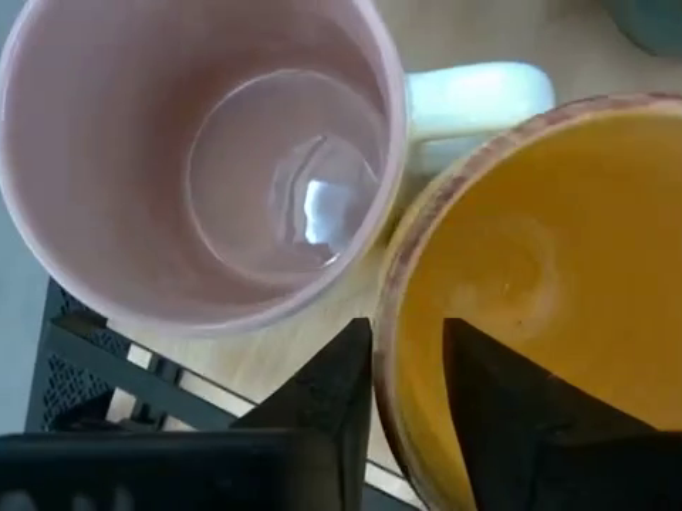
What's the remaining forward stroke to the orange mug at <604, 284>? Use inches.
1.5 inches
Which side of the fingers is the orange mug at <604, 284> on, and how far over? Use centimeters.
6.5 centimeters right
